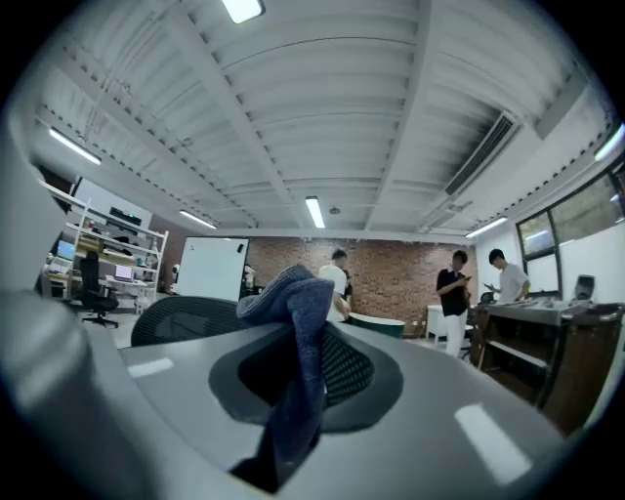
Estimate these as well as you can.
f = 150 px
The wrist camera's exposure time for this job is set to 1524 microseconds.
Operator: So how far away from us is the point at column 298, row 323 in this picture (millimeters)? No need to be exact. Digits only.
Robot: 89
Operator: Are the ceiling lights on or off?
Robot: They are on.
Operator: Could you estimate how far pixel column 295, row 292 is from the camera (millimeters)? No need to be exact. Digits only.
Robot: 92
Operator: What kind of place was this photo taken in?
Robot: An indoor office or workshop room.
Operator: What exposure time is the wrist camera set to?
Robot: 1524 microseconds
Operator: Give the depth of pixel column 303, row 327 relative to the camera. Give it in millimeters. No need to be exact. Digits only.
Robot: 88
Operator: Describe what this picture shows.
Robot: A fisheye view of a room with a white beamed ceiling, a brick wall, a whiteboard, shelves and a few people standing in the background, with a dark blue fabric-like object and a mesh chair up close.
